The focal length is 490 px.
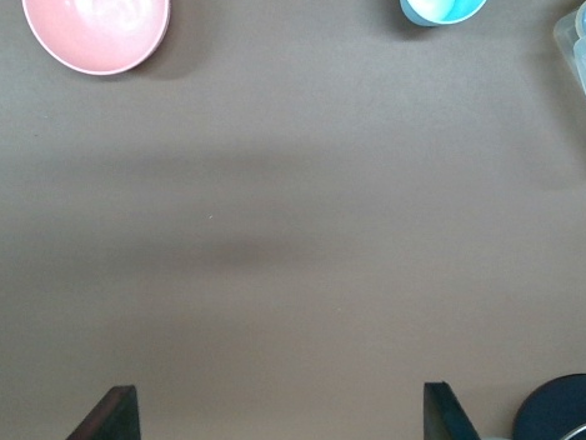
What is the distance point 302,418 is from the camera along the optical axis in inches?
23.11

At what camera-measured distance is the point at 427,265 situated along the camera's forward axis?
53.2cm

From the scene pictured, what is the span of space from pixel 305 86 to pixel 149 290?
28.8 cm

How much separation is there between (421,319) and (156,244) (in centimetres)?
31.1

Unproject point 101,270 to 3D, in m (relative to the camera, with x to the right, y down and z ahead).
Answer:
(-0.217, 0.057, 0.559)

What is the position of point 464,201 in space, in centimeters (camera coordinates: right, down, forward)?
(18.5, -2.0, 51.3)

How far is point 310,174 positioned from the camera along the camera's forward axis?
517 millimetres

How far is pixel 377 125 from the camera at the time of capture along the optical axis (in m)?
0.501

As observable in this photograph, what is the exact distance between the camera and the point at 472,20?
0.471 metres

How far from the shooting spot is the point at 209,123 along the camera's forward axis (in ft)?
1.680

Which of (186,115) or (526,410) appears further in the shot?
(526,410)

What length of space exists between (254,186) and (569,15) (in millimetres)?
359

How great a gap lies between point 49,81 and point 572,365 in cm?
66.3

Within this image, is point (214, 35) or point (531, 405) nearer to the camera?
point (214, 35)

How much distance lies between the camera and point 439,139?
1.639 ft

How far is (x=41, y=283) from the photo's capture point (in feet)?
1.864

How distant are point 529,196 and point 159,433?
0.517 m

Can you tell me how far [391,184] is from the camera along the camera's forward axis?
514 millimetres

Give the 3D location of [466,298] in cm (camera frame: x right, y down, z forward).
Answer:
(19.6, 8.8, 53.8)

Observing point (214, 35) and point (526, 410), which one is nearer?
point (214, 35)

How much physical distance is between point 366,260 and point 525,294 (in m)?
0.184
